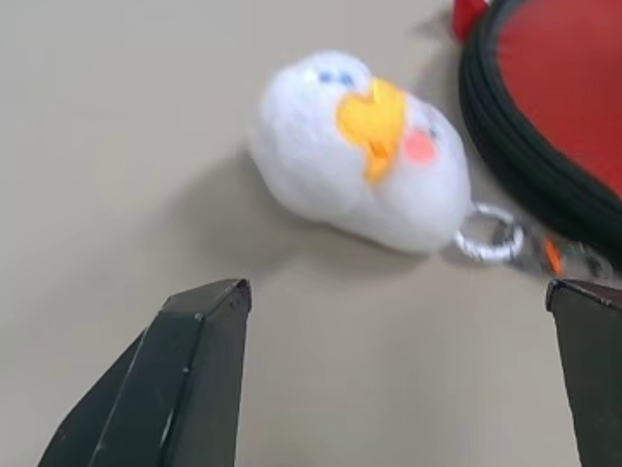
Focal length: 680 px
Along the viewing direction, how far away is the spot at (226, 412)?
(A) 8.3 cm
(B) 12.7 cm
A
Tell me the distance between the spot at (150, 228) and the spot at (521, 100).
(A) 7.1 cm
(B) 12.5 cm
B
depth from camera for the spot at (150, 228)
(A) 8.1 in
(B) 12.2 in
A
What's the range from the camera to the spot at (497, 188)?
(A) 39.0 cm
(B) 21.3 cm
B
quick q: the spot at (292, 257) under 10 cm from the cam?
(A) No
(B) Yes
A
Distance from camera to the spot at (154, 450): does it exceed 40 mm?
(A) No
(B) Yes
B
